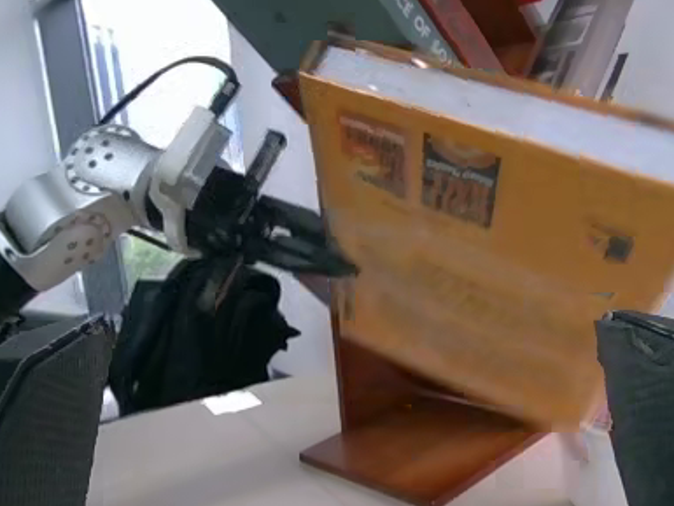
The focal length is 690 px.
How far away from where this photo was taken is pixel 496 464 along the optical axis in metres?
0.570

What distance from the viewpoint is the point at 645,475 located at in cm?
8.9

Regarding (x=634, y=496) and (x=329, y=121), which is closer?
(x=634, y=496)

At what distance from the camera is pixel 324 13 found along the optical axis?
0.476m

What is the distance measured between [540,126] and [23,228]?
0.309 m

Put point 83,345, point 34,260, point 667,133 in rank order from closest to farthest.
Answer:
1. point 83,345
2. point 667,133
3. point 34,260

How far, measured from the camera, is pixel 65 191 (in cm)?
42.7

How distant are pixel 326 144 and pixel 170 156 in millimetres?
110

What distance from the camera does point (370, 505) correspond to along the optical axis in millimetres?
541

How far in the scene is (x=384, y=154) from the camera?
357 millimetres

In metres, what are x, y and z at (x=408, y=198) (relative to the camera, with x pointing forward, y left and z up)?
(0.366, -0.037, 0.028)

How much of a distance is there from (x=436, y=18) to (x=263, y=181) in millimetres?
163

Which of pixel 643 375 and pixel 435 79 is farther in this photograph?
pixel 435 79

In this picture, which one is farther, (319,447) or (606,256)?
(319,447)

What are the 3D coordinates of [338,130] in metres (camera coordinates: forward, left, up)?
(0.366, -0.001, 0.064)

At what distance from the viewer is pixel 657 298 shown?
1.036 ft

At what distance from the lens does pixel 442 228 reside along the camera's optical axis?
36.6 centimetres

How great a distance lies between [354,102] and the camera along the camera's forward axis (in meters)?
0.348

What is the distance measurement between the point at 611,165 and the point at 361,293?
0.190 metres

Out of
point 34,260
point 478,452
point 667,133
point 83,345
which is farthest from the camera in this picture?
point 478,452

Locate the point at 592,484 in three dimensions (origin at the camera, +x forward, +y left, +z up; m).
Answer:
(0.441, -0.160, -0.145)

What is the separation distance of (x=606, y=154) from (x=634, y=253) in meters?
0.046

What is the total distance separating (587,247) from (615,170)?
43 mm
